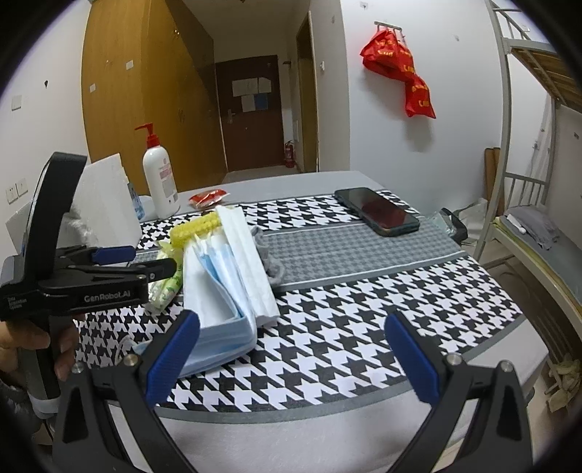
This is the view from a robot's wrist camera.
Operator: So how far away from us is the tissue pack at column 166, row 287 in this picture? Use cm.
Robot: 20.3cm
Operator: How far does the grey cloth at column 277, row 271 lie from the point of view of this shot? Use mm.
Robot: 215mm
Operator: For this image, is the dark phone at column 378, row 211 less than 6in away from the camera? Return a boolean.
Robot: False
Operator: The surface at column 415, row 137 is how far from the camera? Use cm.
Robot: 119.8cm
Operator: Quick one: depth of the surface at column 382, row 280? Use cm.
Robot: 22.0cm
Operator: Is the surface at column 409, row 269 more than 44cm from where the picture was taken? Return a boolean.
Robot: False
